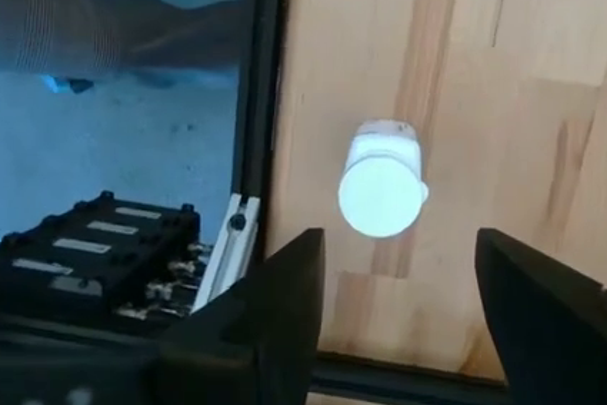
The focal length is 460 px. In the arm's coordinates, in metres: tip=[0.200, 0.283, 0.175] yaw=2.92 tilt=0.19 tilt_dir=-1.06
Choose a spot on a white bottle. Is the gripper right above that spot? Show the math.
White bottle: at (382, 188)
Going straight down, the gripper lands at: (421, 147)
Gap right in the picture ≈ -0.017 m
Gap up in the picture ≈ -0.015 m
Picture right, in the arm's axes = (cos(yaw), sin(yaw)) = (cos(2.92), sin(2.92)) = (-0.976, 0.220)
Picture up, in the arm's axes = (-sin(yaw), cos(yaw)) = (-0.220, -0.976)
Move = gap right × picture right + gap up × picture up = -0.017 × (-0.976, 0.220) + (-0.015) × (-0.220, -0.976) = (0.020, 0.011) m
New position = tip + move = (0.200, 0.283) + (0.020, 0.011) = (0.220, 0.294) m
Length of the move = √(0.020² + 0.011²) = 0.023 m
Lined up (within 0.02 m)? 0.023 ≥ 0.02, so no
